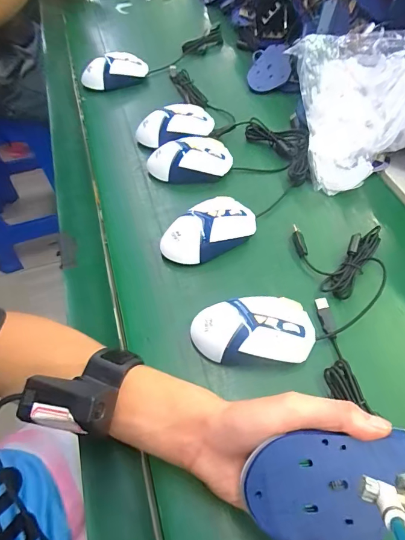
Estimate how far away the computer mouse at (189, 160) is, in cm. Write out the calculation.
Edges: (146, 160), (233, 160)
True size ~ 12.4 cm
Size in pixels = 233 - 146 = 87 px
Focal length ~ 360 px
Distance = focal length * true size / size in pixels = 360 * 12.4 / 87 = 51.3 cm
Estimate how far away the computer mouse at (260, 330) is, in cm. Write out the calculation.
Edges: (189, 332), (315, 330)
True size ~ 12.8 cm
Size in pixels = sqrt((315 - 189)**2 + (332 - 330)**2) = 126 px
Distance = focal length * true size / size in pixels = 360 * 12.8 / 126 = 36.6 cm
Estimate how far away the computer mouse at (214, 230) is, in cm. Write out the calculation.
Edges: (161, 255), (249, 209)
True size ~ 12.1 cm
Size in pixels = sqrt((249 - 161)**2 + (255 - 209)**2) = 99 px
Distance = focal length * true size / size in pixels = 360 * 12.1 / 99 = 44.0 cm
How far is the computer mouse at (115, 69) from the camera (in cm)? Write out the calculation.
Edges: (80, 81), (148, 65)
True size ~ 13.1 cm
Size in pixels = sqrt((148 - 80)**2 + (81 - 65)**2) = 70 px
Distance = focal length * true size / size in pixels = 360 * 13.1 / 70 = 67.4 cm
